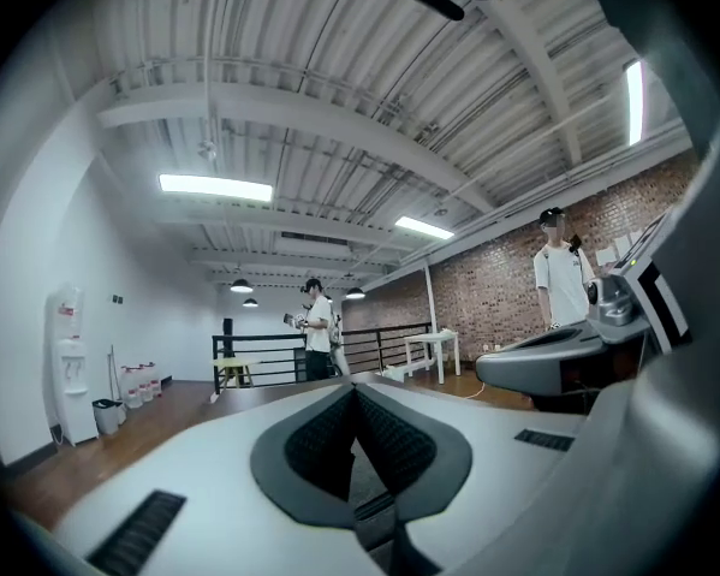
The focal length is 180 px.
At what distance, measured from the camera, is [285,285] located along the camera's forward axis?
19.796 ft

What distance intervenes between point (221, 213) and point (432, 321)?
193.56 inches

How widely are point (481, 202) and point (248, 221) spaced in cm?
379.9

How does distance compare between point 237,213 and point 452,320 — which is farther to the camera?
point 452,320

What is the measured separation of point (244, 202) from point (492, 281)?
4758mm

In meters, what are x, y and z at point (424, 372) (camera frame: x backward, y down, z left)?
(-3.438, 1.757, -1.359)

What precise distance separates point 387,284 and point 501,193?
13.569 ft

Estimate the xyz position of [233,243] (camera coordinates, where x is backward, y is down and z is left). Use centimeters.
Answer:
(-368.8, -106.6, 298.5)

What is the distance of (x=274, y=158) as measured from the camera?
1.83 m

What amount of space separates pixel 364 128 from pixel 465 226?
2608mm

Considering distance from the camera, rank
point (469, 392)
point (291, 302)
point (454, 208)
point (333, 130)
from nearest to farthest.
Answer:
1. point (333, 130)
2. point (469, 392)
3. point (454, 208)
4. point (291, 302)

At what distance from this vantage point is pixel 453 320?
12.669 feet

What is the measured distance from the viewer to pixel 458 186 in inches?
83.26

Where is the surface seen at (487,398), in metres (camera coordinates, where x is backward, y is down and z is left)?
(-1.806, 1.409, -1.634)

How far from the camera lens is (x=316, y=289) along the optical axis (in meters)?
2.14

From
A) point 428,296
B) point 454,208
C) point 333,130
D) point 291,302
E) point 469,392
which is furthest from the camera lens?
point 291,302

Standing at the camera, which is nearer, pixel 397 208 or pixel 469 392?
pixel 469 392

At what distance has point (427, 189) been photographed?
2649 mm

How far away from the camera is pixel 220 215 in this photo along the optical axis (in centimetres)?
236.1

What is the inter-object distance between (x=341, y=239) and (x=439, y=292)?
2.68m

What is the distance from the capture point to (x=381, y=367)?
128.43 inches

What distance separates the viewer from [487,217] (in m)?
2.71

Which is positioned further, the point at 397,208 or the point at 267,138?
the point at 397,208
